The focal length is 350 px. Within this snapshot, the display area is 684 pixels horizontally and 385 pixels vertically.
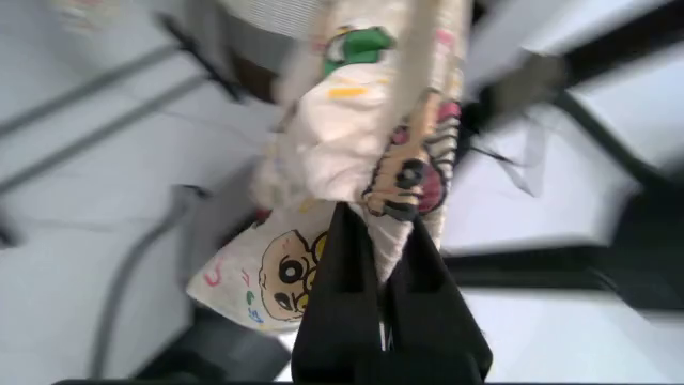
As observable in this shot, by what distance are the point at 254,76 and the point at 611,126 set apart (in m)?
1.401

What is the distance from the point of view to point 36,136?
0.904m

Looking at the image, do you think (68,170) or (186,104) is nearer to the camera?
(68,170)

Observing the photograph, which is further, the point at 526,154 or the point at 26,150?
the point at 526,154

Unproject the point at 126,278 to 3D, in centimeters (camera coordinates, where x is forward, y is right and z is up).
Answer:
(86.6, -53.9, -21.1)

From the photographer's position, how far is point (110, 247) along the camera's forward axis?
0.877m

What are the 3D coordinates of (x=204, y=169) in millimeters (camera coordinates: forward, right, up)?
(1017, -399, 75)

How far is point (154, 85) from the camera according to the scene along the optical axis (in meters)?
1.056

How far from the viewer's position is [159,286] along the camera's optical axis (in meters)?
0.886

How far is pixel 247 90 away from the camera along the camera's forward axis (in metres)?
1.130

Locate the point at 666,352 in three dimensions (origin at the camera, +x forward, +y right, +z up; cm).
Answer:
(122.9, 116.8, -56.2)

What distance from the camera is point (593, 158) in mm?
1370

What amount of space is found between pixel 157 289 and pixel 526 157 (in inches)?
51.22

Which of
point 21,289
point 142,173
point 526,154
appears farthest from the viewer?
point 526,154

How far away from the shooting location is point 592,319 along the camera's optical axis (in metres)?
1.176

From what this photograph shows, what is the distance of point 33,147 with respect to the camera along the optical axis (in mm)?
893

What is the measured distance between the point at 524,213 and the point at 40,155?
4.917ft

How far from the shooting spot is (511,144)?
4.289 ft

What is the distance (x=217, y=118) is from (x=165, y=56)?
0.271m

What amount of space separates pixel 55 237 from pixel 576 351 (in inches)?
61.46

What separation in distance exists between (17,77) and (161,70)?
14.25 inches

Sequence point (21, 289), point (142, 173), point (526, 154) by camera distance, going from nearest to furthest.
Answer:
point (21, 289) < point (142, 173) < point (526, 154)

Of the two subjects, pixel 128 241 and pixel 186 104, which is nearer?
pixel 128 241
